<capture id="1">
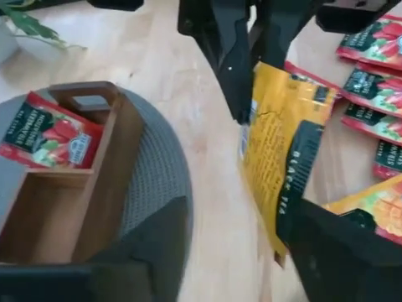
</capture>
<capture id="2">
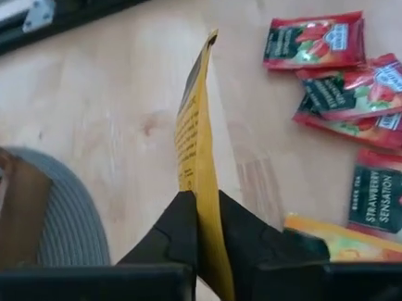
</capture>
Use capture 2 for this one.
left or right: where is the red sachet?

Right.

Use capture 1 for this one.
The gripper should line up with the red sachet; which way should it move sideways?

Left.

